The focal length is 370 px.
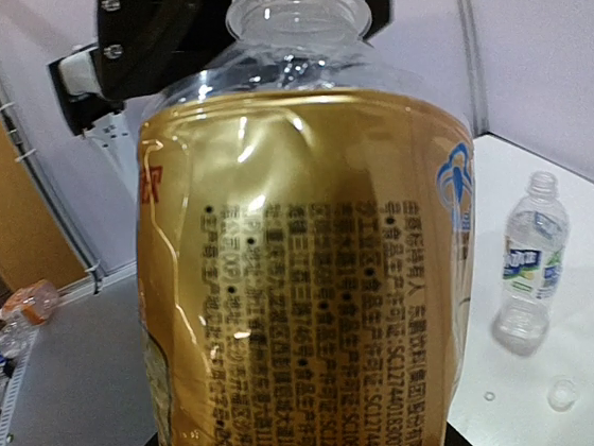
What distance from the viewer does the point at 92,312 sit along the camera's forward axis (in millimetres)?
663

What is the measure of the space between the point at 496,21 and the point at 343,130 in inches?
33.23

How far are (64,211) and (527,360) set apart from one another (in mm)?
872

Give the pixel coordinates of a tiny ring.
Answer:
(489, 396)

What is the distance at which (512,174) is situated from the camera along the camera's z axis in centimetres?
62.8

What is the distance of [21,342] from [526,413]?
875 millimetres

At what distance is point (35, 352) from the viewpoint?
60.5 centimetres

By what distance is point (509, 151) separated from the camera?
697mm

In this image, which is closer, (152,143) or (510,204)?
(152,143)

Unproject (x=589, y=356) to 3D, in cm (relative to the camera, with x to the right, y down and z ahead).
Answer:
(33.5, 14.8, 30.4)

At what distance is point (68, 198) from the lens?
0.687 meters

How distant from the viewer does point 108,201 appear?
715 mm

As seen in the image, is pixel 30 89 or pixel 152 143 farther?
pixel 30 89

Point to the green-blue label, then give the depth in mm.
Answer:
(529, 261), 313 mm

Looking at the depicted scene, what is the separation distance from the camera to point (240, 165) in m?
0.054

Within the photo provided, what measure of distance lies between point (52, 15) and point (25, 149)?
0.912 feet

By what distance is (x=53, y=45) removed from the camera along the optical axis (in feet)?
1.772

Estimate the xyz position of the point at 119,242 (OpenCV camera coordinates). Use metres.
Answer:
(-0.403, 0.043, 0.763)

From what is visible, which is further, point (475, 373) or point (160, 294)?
point (475, 373)

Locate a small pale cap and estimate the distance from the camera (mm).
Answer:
(561, 393), 288 mm
